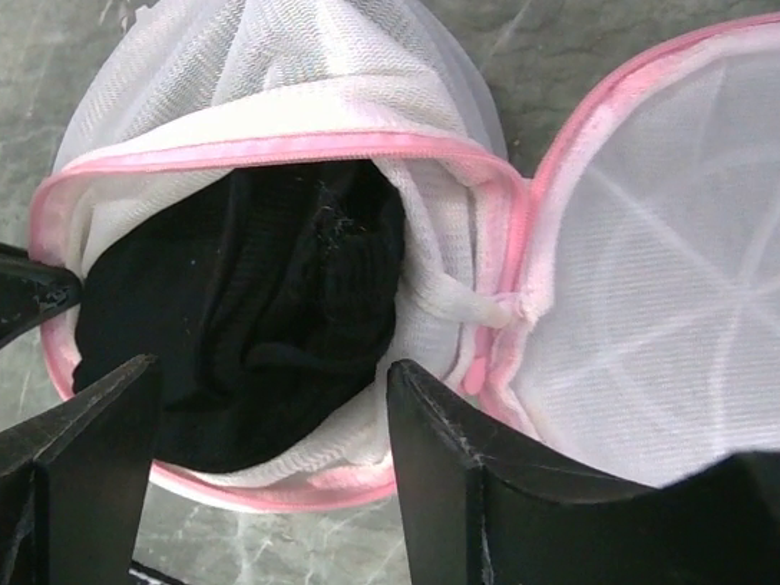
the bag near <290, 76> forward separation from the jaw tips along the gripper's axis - 6.6 cm
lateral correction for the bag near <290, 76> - Right: 0.3 cm
